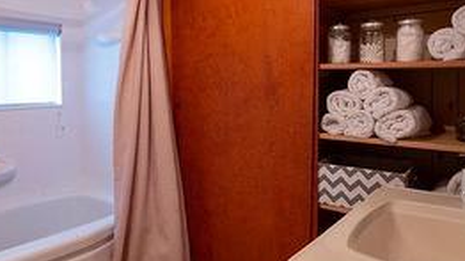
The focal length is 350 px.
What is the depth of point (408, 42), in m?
1.119
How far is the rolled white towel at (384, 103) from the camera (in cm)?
115.9
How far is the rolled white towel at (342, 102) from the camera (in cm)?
124.2
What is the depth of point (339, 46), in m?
1.271
